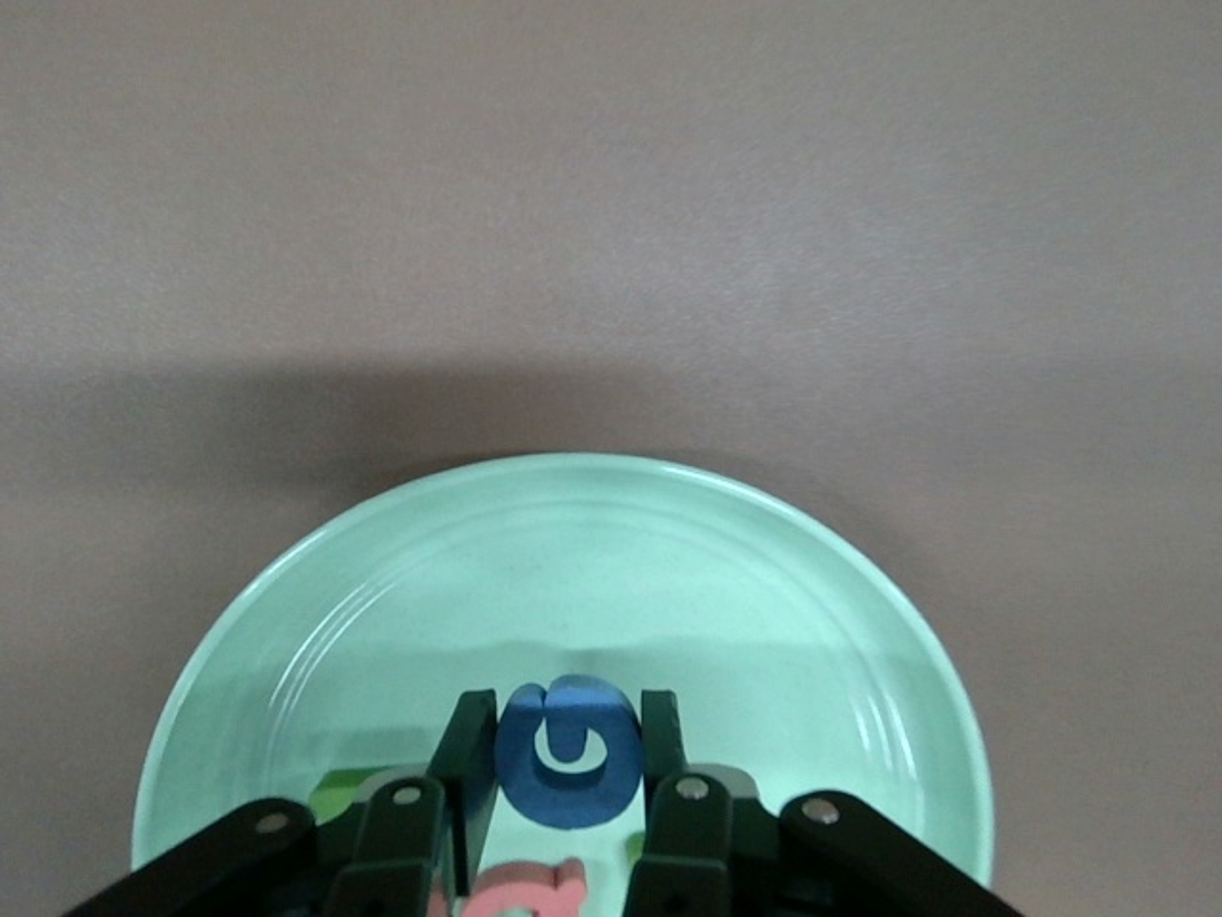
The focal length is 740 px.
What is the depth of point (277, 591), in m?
0.16
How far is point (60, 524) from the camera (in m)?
0.18
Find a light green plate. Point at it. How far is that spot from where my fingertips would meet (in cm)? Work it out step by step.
Where the fingertips would meet: at (566, 730), depth ≈ 16.4 cm
Light green plate: at (638, 574), depth ≈ 18.3 cm
Ahead = object depth − fingertip depth = 18.3 − 16.4 = 1.9 cm
Right of the fingertips ≈ 1.7 cm
Down from the fingertips ≈ -3.2 cm
Straight-line distance = √(ahead² + right² + down²) = √(1.9² + 1.7² + (-3.2)²) = 4.1 cm
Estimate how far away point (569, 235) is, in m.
0.18
